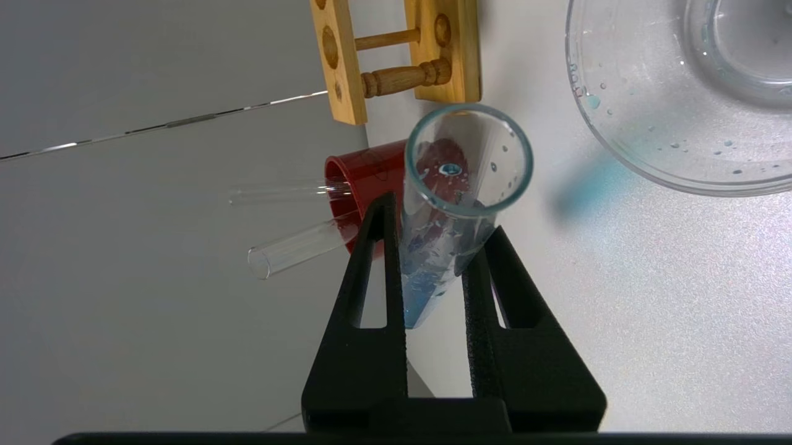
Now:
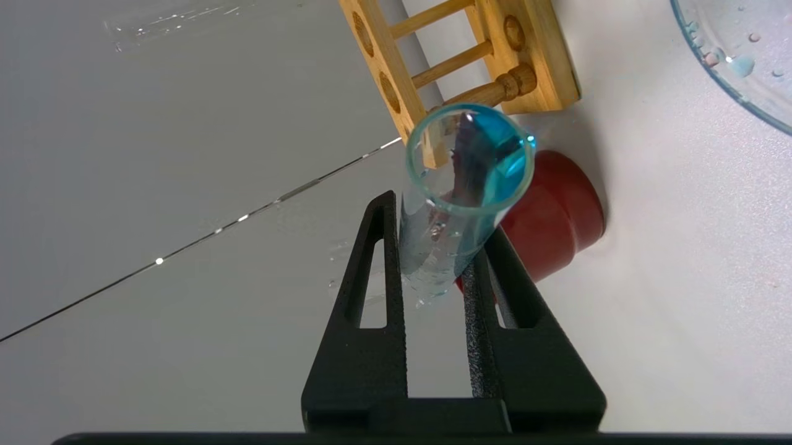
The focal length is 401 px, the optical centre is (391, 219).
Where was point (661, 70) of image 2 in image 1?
[543, 94]
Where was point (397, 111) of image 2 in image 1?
[332, 66]
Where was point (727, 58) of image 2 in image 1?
[587, 94]
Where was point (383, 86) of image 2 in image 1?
[323, 40]
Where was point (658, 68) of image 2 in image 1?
[540, 91]
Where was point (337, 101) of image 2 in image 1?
[252, 39]
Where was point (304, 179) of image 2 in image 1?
[200, 111]
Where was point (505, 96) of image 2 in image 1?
[424, 81]
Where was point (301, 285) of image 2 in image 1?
[174, 220]
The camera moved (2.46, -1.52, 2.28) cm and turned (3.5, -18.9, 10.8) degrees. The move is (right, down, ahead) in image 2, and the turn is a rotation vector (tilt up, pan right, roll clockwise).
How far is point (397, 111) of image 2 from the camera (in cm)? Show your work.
In image 1: (332, 66)
Lens distortion: small
Corrected for the turn = (332, 66) rotated by (-3.5, 18.9, -10.8) degrees = (440, 95)
Disparity in x = 440 - 397 = 43 px
Pixels from centre = 440 - 391 = 49 px
Depth = (focal length * move right - pixels from centre * move ahead) / disparity = (401 * 2.46 - 49 * 2.28) / 43 = (986.46 - 111.72) / 43 = 874.74 / 43 = 20.3 cm
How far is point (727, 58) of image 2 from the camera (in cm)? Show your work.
In image 1: (587, 94)
Lens distortion: small
Corrected for the turn = (587, 94) rotated by (-3.5, 18.9, -10.8) degrees = (747, 37)
Disparity in y = 37 - 58 = -21 px
Pixels from centre = 37 - 219 = -182 px
Depth = (focal length * move down - pixels from centre * move ahead) / disparity = (401 * (-1.52) - (-182) * 2.28) / (-21) = (-609.52 - (-414.96)) / (-21) = -194.56 / (-21) = 9.3 cm
